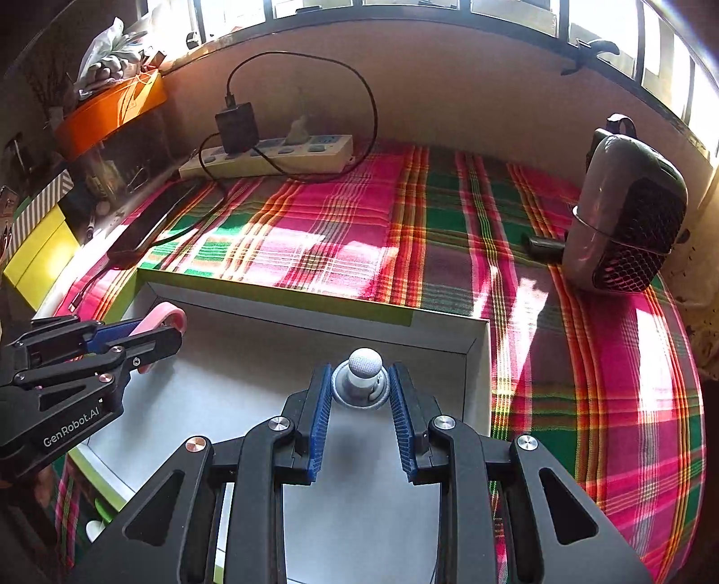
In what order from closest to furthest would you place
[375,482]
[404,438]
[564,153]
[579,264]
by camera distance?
[404,438], [375,482], [579,264], [564,153]

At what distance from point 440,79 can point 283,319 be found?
13.98 inches

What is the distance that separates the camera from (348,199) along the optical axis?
0.25 m

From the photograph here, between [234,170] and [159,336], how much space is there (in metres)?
0.26

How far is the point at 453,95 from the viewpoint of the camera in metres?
0.28

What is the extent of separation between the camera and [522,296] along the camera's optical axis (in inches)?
6.90

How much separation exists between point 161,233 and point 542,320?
37.3 centimetres

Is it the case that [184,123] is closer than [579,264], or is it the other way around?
[579,264]

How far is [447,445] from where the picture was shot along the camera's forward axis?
6.7 centimetres

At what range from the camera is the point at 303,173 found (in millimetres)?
293

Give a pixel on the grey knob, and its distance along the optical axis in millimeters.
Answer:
(363,380), 106 millimeters

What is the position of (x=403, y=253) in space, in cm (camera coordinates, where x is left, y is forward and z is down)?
(-3.5, 20.3, -3.6)

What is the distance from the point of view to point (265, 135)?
38.5 cm

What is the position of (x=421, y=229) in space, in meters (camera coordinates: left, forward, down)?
(-0.053, 0.219, -0.060)

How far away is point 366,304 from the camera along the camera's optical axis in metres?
0.13

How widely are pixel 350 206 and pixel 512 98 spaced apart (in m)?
0.28

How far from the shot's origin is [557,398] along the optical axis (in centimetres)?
12.7

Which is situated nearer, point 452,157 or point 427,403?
point 427,403
